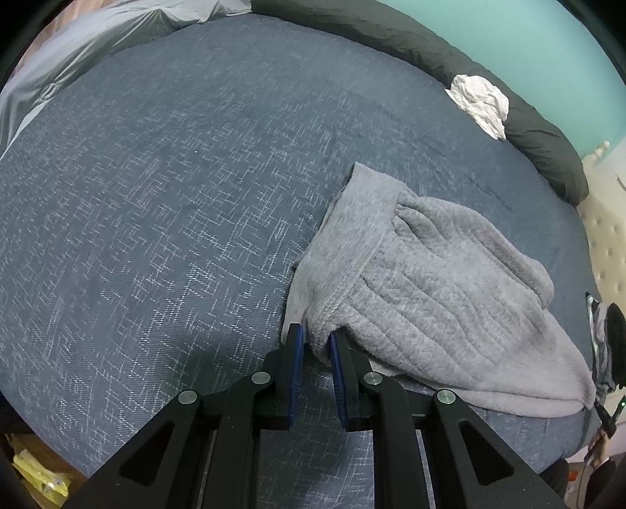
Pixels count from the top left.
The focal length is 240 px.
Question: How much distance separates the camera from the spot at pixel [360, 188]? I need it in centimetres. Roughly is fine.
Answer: 18 centimetres

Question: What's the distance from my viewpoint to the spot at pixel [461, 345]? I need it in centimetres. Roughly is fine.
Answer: 14 centimetres

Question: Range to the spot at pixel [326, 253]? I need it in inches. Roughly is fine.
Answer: 6 inches

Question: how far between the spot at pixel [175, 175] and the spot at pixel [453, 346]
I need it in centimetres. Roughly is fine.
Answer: 26 centimetres

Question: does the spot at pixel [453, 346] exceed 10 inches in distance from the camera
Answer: no

